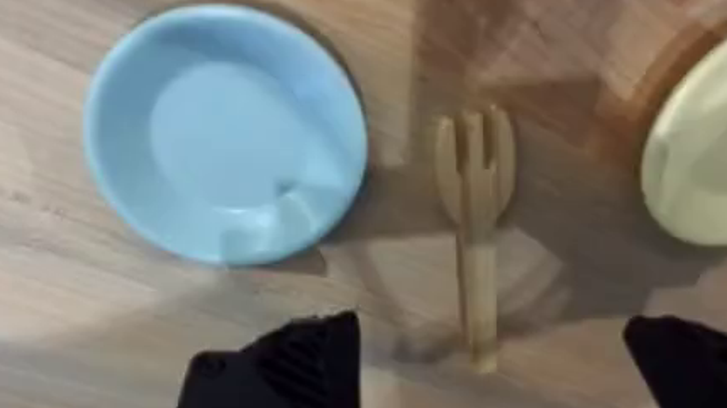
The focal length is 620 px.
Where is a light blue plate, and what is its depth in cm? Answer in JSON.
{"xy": [227, 143], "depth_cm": 18.4}
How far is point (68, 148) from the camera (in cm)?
18.3
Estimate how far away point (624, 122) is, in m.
0.20
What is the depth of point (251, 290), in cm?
22.2
